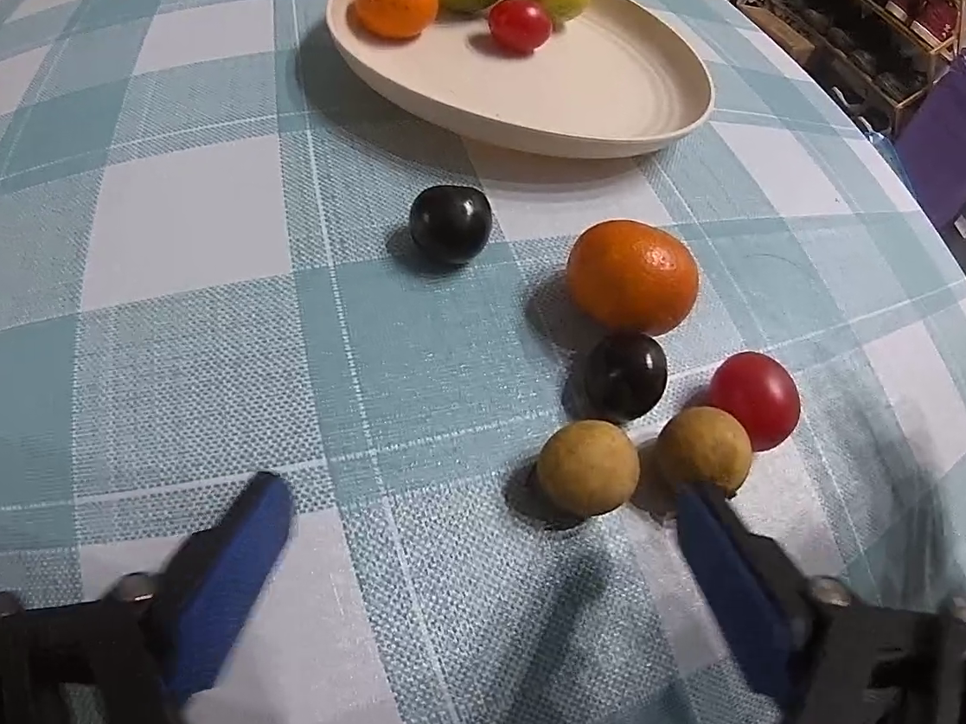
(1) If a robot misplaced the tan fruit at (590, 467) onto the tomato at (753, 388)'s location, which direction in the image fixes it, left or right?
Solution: Left.
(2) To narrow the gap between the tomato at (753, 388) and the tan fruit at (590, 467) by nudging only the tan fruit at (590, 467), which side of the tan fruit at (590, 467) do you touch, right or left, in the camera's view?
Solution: Left.
